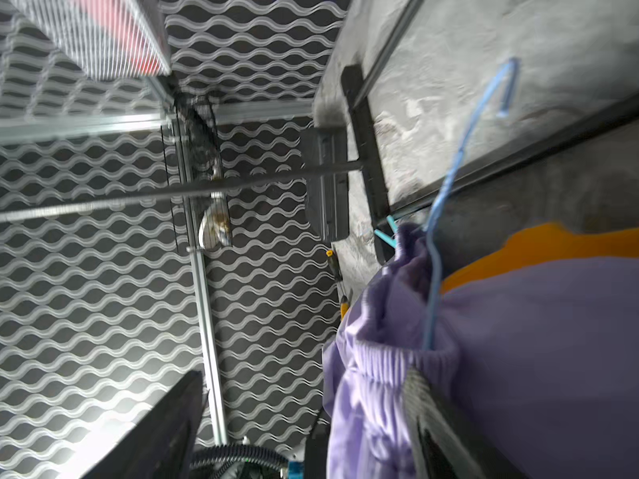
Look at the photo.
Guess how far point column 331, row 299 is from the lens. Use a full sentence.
Point column 331, row 299 lies at roughly 86.9 centimetres from the camera.

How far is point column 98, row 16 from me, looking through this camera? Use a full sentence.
The depth of point column 98, row 16 is 30.2 centimetres.

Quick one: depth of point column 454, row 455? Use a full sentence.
From where the picture was taken, point column 454, row 455 is about 6.3 centimetres away.

